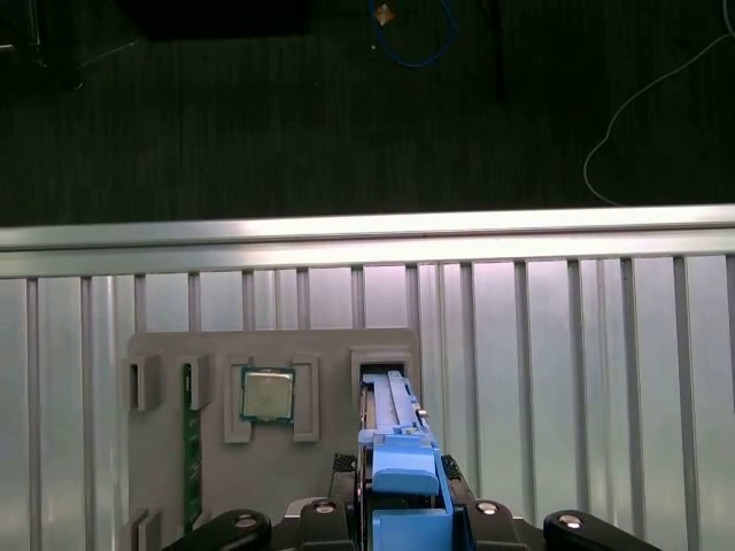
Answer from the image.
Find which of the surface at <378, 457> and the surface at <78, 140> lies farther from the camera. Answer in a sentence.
Of the surface at <378, 457> and the surface at <78, 140>, the one with the larger depth is the surface at <78, 140>.
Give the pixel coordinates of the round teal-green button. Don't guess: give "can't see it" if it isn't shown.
can't see it
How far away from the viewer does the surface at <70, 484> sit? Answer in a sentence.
Seen from the camera, the surface at <70, 484> lies at a depth of 32.3 cm.
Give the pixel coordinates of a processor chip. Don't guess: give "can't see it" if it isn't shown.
<267, 395>
